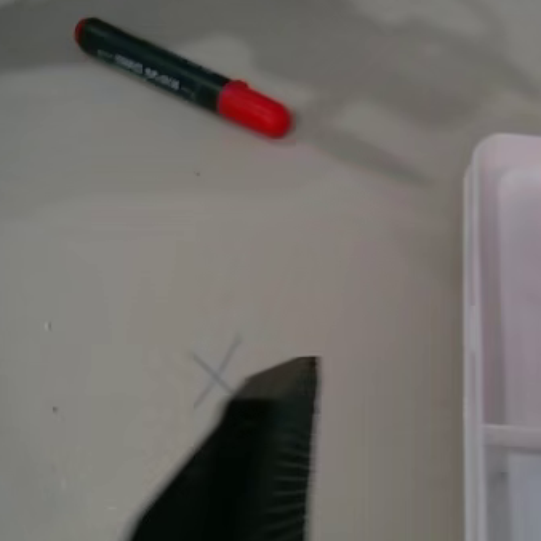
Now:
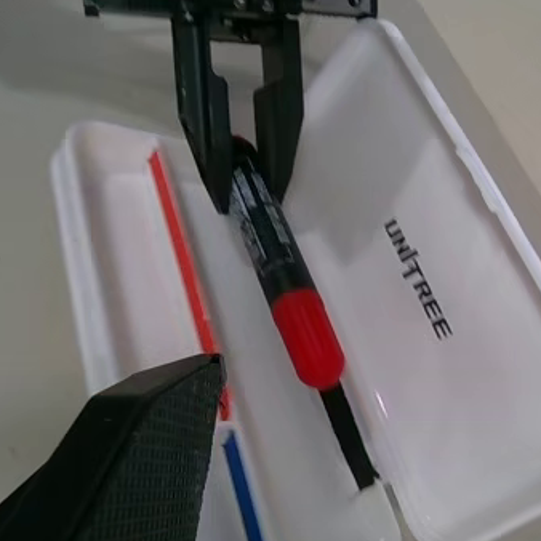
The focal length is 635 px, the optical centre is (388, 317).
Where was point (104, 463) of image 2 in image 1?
on the gripper
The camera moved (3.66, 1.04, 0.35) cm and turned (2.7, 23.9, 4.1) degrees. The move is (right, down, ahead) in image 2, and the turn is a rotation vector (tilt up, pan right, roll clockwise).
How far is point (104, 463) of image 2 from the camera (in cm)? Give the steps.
Match in image 1: it moves with the camera, so can't triangulate
Depth ≈ 6.5 cm
